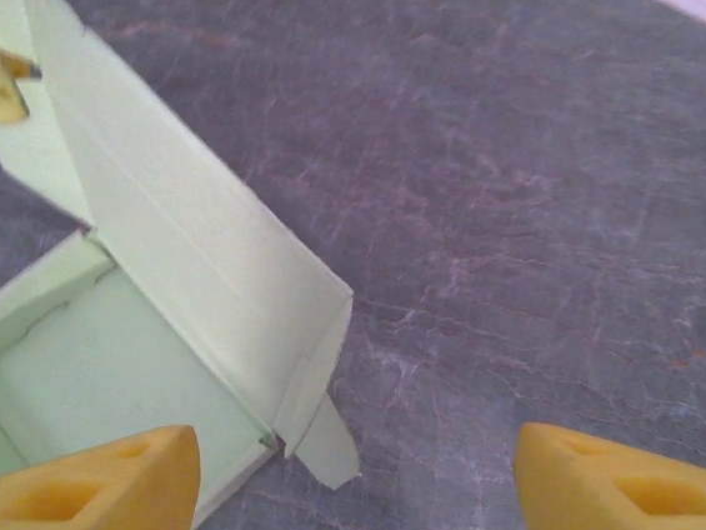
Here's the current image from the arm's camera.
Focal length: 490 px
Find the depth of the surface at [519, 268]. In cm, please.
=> 30.5
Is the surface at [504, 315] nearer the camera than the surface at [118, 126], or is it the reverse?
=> surface at [118, 126]
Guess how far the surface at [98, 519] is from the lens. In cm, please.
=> 6.1
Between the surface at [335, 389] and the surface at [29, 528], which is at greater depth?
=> surface at [335, 389]
